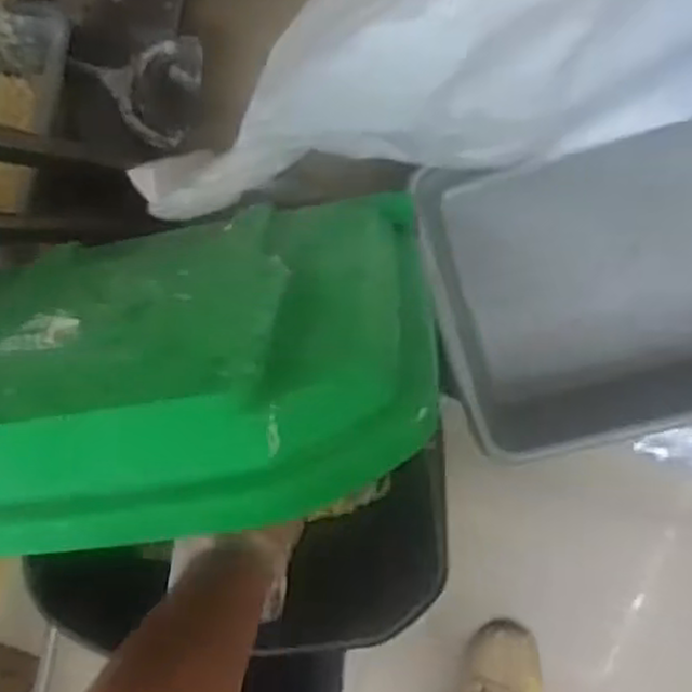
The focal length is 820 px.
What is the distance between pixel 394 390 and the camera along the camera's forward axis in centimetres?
39.1

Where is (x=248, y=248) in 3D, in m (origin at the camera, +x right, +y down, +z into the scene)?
(-0.068, -0.065, 0.550)

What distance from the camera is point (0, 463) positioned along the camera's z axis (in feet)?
1.168

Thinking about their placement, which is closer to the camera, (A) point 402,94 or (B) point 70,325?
(B) point 70,325

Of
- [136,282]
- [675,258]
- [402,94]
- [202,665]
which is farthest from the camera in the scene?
[675,258]

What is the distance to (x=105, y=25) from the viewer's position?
3.494 feet

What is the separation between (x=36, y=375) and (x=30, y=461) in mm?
72

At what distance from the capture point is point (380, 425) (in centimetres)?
37.7

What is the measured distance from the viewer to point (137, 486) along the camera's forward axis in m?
0.354

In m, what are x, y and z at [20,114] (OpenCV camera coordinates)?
(-0.424, -0.301, 1.019)

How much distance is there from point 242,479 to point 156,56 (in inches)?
31.99

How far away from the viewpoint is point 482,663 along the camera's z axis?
1.213 metres

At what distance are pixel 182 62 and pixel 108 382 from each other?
0.719 metres

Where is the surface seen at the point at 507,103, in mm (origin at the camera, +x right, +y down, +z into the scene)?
(121, -190, 690)

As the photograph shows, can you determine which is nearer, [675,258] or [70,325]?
[70,325]

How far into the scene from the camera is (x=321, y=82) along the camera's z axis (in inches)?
24.73

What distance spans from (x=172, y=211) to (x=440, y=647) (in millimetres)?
831

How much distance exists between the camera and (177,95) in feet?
3.308

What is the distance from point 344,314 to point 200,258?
0.148 m

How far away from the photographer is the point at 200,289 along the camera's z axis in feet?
1.596

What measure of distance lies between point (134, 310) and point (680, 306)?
0.818 metres

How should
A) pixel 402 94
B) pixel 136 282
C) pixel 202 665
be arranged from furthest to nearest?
1. pixel 402 94
2. pixel 136 282
3. pixel 202 665
